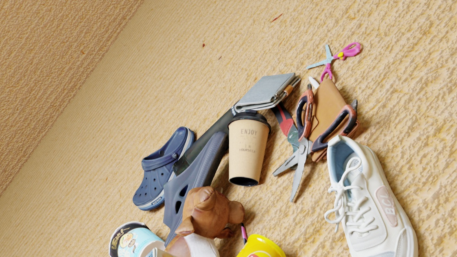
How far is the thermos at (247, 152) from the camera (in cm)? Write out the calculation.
Opposite edges: (249, 110), (249, 186)
Real size across the line of sight ~ 15.7 cm
Size in the image = 186 - 110 = 76 px
Focal length ~ 370 px
Distance from the camera = focal length * real size / size in the image = 370 * 15.7 / 76 = 76.4 cm
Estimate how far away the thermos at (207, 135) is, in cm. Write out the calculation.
Opposite edges: (174, 172), (238, 112)
Real size across the line of sight ~ 20.8 cm
Size in the image = sqrt((238 - 174)**2 + (172 - 112)**2) = 88 px
Distance from the camera = focal length * real size / size in the image = 370 * 20.8 / 88 = 87.5 cm
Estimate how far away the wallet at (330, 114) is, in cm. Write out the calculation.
Opposite edges: (309, 84), (349, 135)
Real size across the line of sight ~ 11.8 cm
Size in the image = sqrt((349 - 309)**2 + (135 - 84)**2) = 65 px
Distance from the camera = focal length * real size / size in the image = 370 * 11.8 / 65 = 67.2 cm
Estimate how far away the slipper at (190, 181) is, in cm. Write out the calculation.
Opposite edges: (225, 133), (166, 247)
Real size across the line of sight ~ 27.2 cm
Size in the image = sqrt((225 - 166)**2 + (247 - 133)**2) = 128 px
Distance from the camera = focal length * real size / size in the image = 370 * 27.2 / 128 = 78.6 cm
